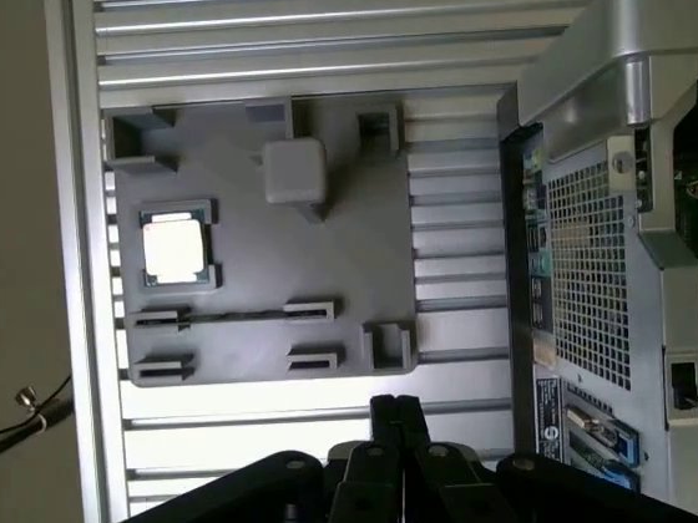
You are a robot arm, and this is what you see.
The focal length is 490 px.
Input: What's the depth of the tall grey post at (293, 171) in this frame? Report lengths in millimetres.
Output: 223 mm.
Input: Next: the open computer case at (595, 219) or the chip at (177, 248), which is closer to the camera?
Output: The open computer case.
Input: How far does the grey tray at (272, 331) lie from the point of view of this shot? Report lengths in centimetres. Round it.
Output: 36 cm.
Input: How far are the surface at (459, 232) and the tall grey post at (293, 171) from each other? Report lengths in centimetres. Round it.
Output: 18 cm.
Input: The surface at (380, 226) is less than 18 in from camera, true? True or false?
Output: True.
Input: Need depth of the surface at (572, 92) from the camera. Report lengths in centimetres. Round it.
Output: 24 cm.
